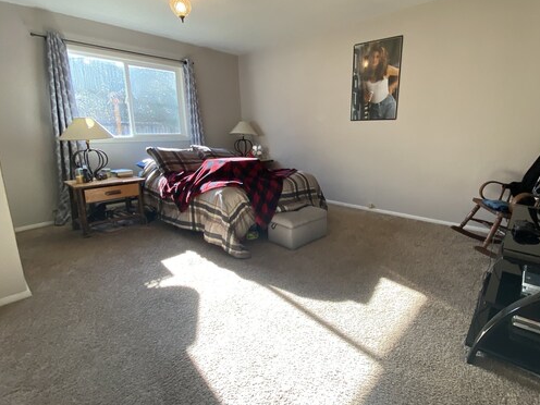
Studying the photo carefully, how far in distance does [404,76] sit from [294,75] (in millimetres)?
1689

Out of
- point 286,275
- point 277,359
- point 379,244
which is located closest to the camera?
point 277,359

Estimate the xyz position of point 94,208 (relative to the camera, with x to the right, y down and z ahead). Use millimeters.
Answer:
(-2001, 53, 3475)

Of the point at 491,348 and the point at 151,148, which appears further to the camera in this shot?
the point at 151,148

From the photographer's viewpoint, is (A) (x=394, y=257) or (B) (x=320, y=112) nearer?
(A) (x=394, y=257)

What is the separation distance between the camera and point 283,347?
57.9 inches

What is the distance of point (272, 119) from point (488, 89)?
302 cm

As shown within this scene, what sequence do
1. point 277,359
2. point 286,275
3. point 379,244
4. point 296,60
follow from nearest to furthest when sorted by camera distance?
point 277,359 → point 286,275 → point 379,244 → point 296,60

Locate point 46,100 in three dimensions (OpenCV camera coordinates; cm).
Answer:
(-250, -117, 338)

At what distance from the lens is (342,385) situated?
123 centimetres

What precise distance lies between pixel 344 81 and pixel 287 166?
162cm

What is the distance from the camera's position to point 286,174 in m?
3.03

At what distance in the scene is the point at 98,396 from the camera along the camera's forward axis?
50.3 inches

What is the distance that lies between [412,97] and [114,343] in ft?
11.3

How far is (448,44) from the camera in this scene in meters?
2.68

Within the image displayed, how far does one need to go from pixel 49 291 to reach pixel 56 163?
1.99 metres

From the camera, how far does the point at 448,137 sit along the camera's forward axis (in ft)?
9.39

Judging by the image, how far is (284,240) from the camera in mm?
2599

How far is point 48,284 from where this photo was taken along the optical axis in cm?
219

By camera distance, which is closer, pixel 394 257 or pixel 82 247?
pixel 394 257

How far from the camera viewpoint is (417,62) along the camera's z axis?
292 centimetres

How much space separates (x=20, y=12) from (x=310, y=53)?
3.28 m

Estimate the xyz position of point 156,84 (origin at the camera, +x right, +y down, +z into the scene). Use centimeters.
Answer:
(-163, -174, 419)
